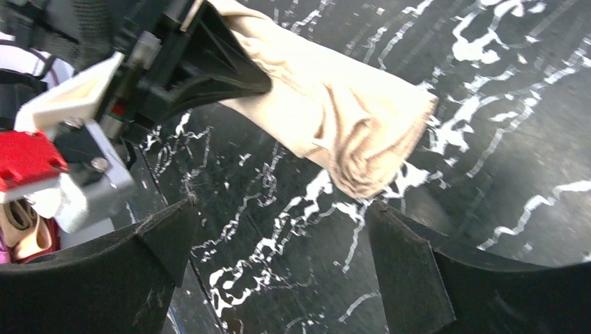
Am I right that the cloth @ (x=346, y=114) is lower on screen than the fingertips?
no
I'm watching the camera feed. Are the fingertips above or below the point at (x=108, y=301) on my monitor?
above
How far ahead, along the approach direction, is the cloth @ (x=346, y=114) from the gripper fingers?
about 3.1 in
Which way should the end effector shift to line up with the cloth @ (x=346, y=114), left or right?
right
